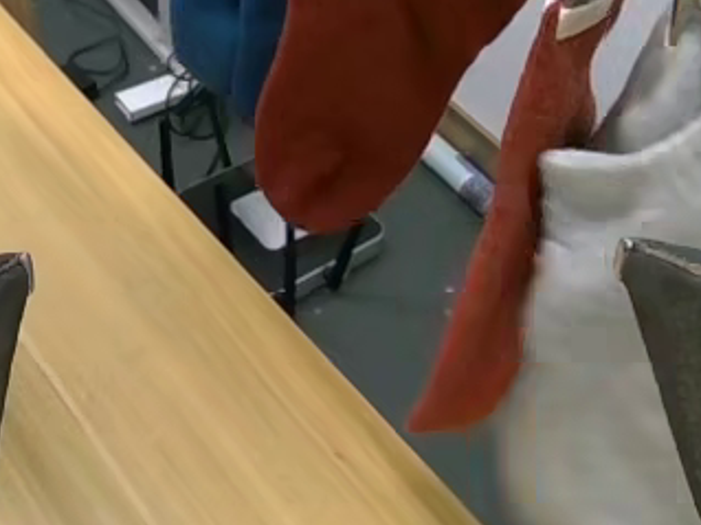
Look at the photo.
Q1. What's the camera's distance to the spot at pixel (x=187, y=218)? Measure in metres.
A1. approx. 0.417m

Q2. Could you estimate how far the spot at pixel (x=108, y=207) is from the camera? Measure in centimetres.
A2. approx. 40.8cm

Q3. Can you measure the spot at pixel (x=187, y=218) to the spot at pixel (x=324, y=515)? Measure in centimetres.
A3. approx. 15.9cm

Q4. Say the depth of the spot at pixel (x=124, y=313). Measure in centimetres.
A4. approx. 37.7cm

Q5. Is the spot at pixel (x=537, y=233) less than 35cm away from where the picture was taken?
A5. yep

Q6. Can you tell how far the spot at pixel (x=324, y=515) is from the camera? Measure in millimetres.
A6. approx. 333mm

